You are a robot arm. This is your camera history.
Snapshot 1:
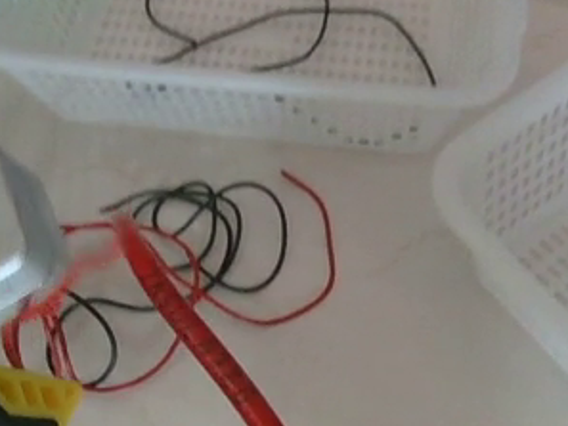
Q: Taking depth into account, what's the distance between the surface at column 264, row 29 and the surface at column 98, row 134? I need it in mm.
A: It's about 150 mm.
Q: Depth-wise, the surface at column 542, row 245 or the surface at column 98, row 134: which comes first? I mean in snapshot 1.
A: The closer one is the surface at column 542, row 245.
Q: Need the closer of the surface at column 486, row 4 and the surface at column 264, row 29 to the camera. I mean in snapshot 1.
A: The surface at column 486, row 4, I think.
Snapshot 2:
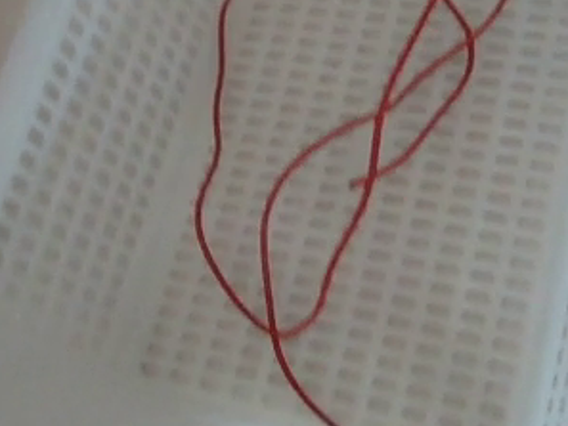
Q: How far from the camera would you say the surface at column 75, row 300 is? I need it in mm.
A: 338 mm, roughly.
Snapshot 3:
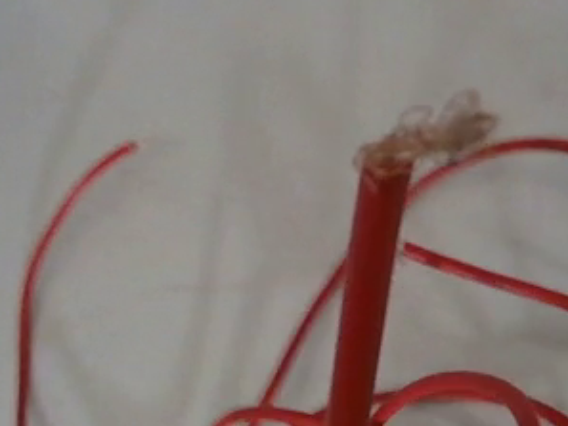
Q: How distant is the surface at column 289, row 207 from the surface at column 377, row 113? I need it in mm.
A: Looks like 36 mm.
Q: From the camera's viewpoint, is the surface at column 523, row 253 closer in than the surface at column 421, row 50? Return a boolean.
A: True
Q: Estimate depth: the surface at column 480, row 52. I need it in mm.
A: Roughly 204 mm from the viewpoint.
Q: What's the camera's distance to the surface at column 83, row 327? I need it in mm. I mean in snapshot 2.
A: About 342 mm.
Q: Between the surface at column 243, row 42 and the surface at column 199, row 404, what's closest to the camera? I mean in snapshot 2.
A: The surface at column 199, row 404.
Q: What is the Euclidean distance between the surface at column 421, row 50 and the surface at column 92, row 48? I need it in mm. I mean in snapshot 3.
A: It's about 122 mm.
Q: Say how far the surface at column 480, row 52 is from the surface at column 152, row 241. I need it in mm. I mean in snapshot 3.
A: Straight line: 107 mm.
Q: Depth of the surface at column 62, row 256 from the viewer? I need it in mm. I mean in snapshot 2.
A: Close to 330 mm.
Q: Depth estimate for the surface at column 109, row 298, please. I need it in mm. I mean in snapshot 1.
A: Around 478 mm.
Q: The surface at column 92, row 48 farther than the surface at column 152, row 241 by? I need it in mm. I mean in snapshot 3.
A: The surface at column 92, row 48 is 47 mm farther back.
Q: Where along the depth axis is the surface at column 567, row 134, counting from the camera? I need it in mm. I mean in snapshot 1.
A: It's about 448 mm away.
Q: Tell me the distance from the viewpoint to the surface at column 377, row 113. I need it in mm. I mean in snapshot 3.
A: It's roughly 210 mm from the lens.
